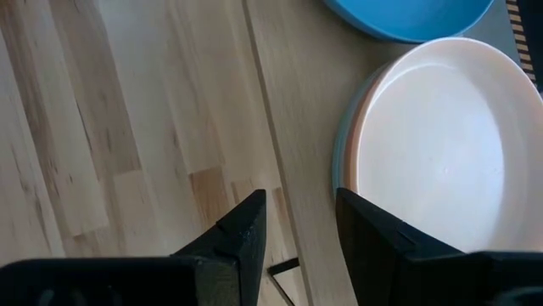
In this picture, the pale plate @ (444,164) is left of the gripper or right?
right
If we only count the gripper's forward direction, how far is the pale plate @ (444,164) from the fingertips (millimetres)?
~97 millimetres
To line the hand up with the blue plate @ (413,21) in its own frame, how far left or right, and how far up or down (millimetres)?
right: 96 millimetres and up: 77 millimetres
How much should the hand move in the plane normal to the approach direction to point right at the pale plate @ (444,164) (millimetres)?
right: 117 millimetres and down: 25 millimetres
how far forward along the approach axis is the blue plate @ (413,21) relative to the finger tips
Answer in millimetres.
~140 millimetres
